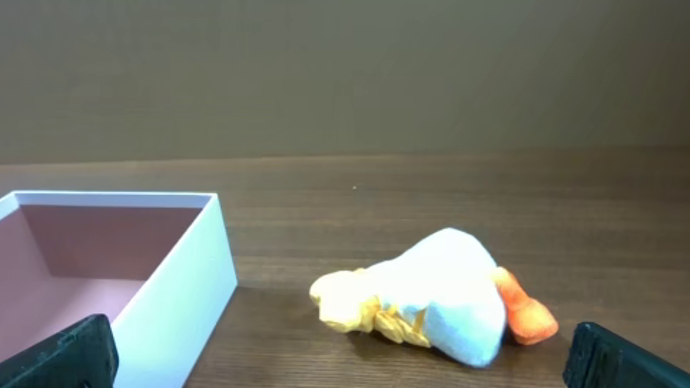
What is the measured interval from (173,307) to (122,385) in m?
0.07

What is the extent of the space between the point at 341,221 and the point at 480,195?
158mm

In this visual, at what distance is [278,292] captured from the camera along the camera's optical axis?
39.8 cm

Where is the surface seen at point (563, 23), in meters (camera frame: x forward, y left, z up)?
(0.524, -0.253, 0.198)

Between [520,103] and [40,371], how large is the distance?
589 millimetres

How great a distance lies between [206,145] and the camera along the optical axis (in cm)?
65.0

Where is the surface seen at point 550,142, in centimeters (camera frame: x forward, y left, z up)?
(60.2, -26.9, 6.8)

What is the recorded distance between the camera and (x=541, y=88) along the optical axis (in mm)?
565

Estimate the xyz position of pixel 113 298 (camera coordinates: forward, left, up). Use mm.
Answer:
(405, 199, -89)

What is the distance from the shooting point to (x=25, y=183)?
63.1 cm

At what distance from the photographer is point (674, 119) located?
0.57 metres

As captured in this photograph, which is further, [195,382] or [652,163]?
[652,163]

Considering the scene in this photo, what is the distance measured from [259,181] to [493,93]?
0.31 meters

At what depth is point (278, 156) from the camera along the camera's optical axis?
0.65 meters

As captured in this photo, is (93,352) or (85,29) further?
(85,29)

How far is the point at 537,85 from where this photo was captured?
0.56 metres

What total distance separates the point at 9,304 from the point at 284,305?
23.1 cm

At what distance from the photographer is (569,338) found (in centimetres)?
33.2

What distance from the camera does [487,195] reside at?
0.51 meters

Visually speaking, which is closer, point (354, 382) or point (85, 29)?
point (354, 382)

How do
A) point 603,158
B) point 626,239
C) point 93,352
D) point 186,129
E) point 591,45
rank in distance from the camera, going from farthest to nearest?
1. point 186,129
2. point 603,158
3. point 591,45
4. point 626,239
5. point 93,352

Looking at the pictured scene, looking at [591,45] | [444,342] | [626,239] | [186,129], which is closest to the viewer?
[444,342]

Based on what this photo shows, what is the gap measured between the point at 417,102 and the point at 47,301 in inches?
17.63
